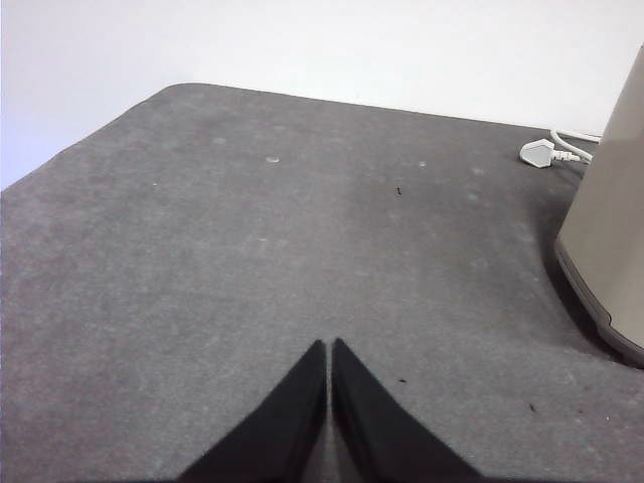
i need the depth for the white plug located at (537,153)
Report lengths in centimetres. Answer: 57.1 cm
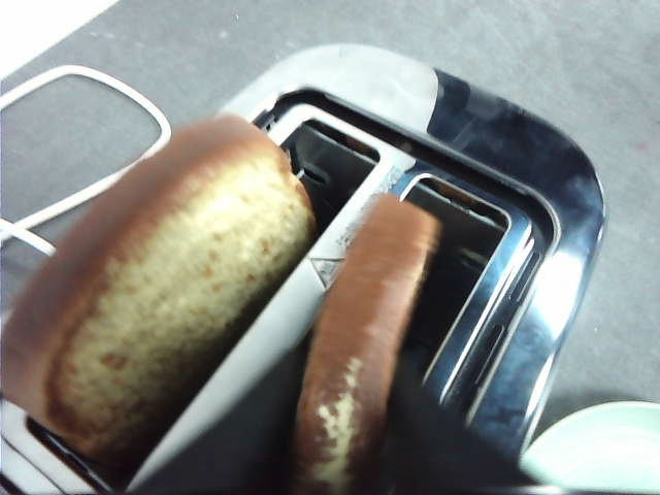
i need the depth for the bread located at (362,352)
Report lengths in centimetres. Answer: 8.9 cm
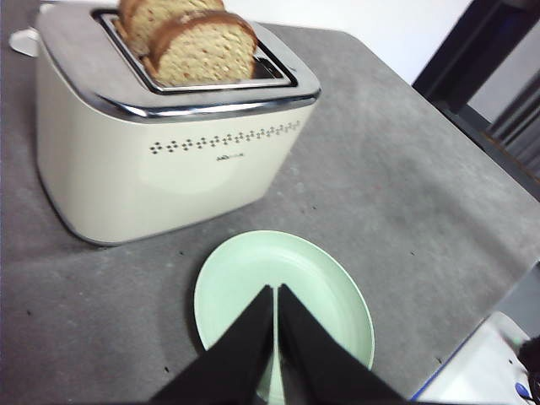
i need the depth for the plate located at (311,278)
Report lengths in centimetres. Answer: 45.9 cm
